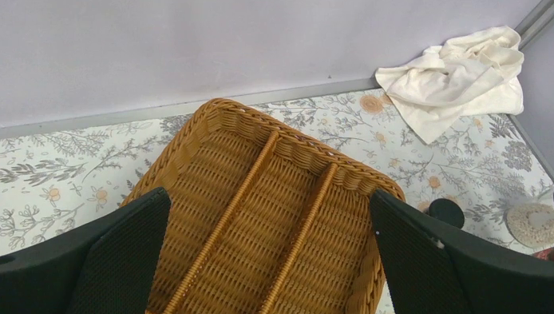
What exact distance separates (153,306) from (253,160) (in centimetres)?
21.8

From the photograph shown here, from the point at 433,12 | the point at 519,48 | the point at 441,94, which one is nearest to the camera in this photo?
the point at 433,12

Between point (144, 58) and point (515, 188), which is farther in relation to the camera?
point (515, 188)

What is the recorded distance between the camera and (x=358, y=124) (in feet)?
1.84

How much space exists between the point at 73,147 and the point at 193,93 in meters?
0.18

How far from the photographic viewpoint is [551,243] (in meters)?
0.47

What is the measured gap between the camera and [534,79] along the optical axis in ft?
2.09

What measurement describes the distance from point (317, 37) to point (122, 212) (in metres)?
0.45

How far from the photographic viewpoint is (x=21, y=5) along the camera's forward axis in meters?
0.34

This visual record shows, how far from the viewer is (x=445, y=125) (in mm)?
553

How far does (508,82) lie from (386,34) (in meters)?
0.27

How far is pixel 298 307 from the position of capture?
1.331 feet

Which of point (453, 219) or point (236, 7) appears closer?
point (453, 219)

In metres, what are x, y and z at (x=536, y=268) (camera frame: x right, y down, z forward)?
(0.051, 0.022, 0.068)

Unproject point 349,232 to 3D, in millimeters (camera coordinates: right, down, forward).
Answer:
(96, 101, 458)

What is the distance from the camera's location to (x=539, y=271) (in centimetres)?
6.3

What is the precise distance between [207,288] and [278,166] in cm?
18.5

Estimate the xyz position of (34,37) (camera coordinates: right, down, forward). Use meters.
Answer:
(-0.267, -0.132, 0.371)

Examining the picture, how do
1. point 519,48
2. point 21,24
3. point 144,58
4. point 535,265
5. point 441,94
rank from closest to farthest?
1. point 535,265
2. point 21,24
3. point 144,58
4. point 441,94
5. point 519,48

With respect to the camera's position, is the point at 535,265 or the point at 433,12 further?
the point at 433,12

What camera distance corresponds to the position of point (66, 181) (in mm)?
442

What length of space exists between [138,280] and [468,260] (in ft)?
0.33

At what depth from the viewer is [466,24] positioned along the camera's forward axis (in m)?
0.58
